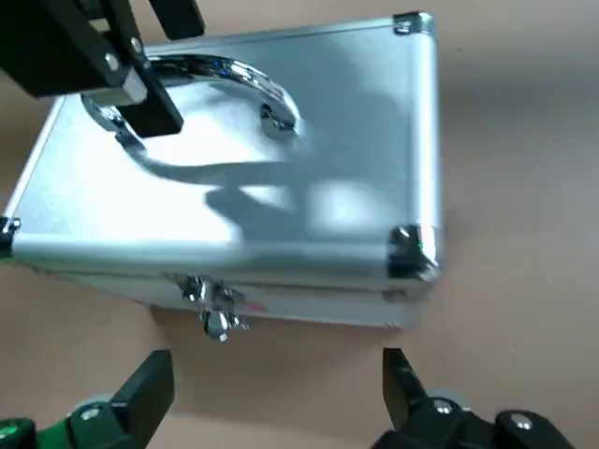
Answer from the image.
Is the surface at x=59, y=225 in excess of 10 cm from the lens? yes
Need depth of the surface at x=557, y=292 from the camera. 27.2 cm
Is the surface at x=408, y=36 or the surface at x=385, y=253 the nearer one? the surface at x=385, y=253
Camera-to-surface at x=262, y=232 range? 17.4 cm
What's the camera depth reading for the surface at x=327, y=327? 29.9 cm
